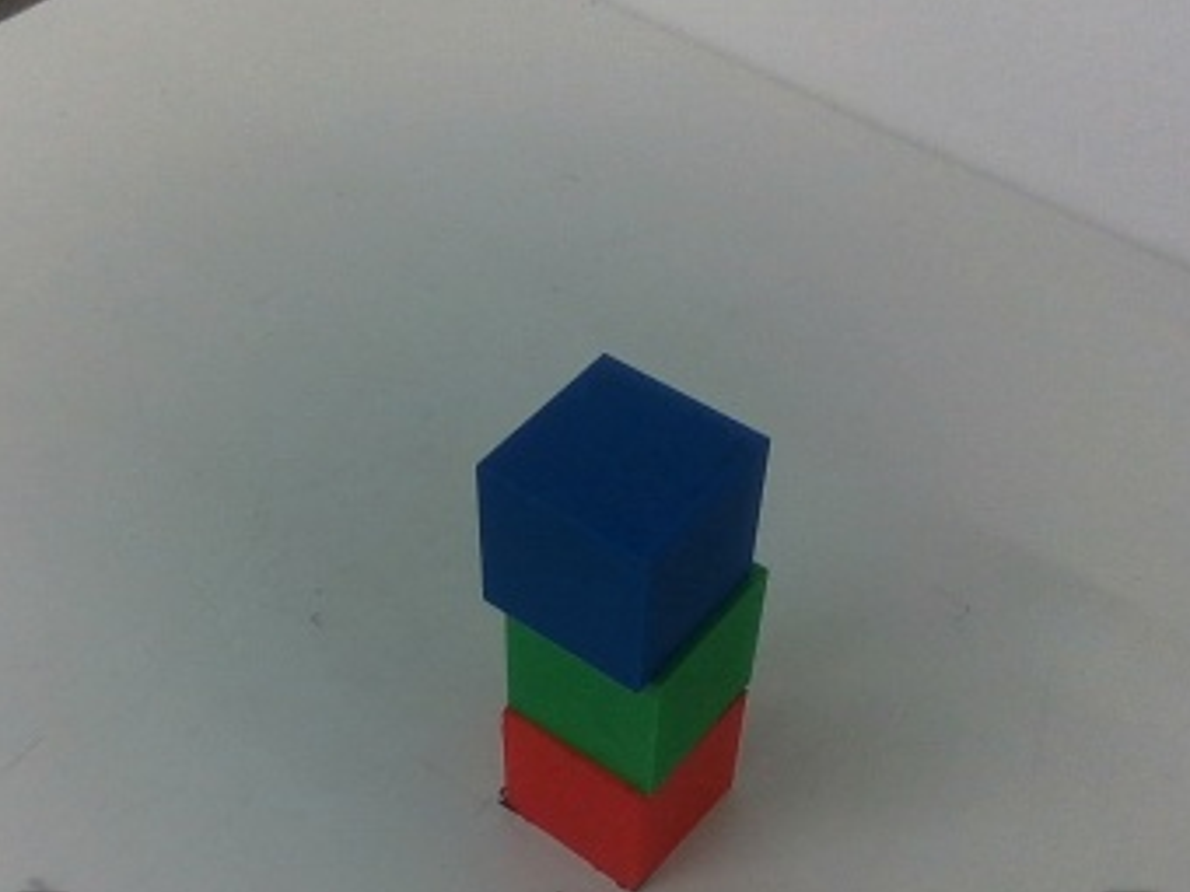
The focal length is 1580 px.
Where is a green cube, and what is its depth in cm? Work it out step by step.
Pixel: (631, 725)
Opposite edges: (530, 717), (749, 668)
Apparent span = sqrt((749 - 530)**2 + (717 - 668)**2) = 224 px
Real span ~ 6.0 cm
Distance = focal length * real span / apparent span = 1580 * 6.0 / 224 = 42.3 cm
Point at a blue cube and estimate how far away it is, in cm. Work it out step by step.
Pixel: (624, 473)
Opposite edges: (543, 635), (687, 399)
Apparent span = sqrt((687 - 543)**2 + (635 - 399)**2) = 276 px
Real span ~ 6.7 cm
Distance = focal length * real span / apparent span = 1580 * 6.7 / 276 = 38.4 cm
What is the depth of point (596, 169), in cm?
67.2
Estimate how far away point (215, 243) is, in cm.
64.5
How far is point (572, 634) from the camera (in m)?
0.386
